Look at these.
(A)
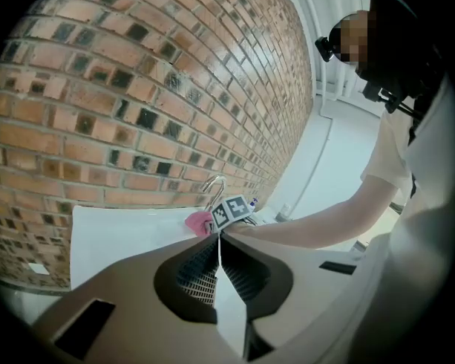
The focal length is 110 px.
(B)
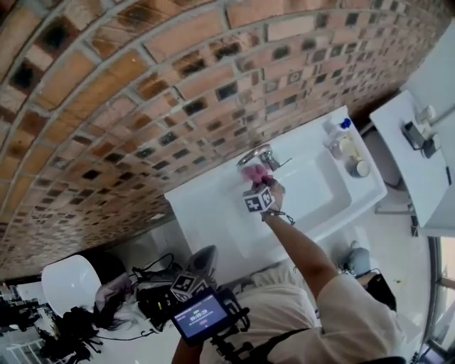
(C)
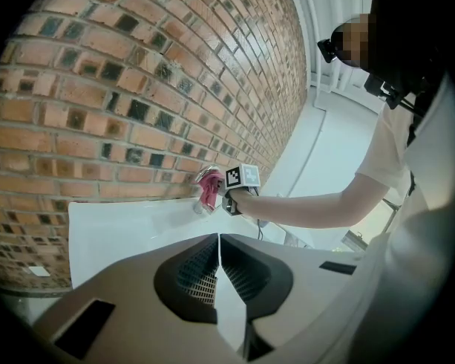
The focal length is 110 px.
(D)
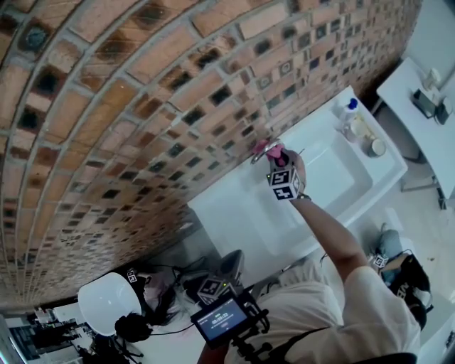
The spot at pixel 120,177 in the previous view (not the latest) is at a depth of 10 inches.
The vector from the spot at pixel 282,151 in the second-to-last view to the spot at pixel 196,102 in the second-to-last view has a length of 60 inches.
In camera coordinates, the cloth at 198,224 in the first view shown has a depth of 16 inches.
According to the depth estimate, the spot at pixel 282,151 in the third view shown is 60 inches from the camera.
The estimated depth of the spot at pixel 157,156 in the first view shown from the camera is 11 inches.
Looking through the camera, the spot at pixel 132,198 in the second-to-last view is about 12 inches away.
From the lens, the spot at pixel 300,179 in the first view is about 56 inches away.
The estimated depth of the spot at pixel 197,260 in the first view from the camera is 3 inches.
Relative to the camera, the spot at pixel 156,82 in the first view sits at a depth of 7 inches.
